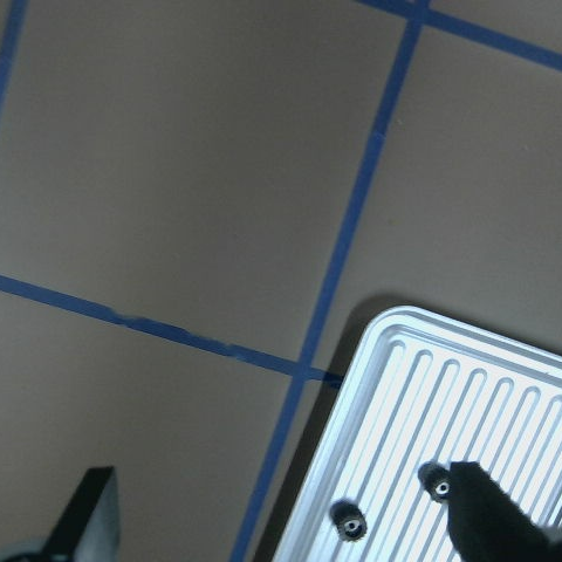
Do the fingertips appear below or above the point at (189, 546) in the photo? In the photo, the fingertips are above the point at (189, 546).
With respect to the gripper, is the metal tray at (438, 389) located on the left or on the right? Right, no doubt.
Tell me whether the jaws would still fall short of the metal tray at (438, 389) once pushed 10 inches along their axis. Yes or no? No
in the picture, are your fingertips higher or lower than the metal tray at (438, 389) The fingertips are lower in the picture.
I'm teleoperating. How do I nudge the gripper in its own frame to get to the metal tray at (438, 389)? Move the gripper 4.9 inches right, 1.5 inches down and 8.3 inches forward.
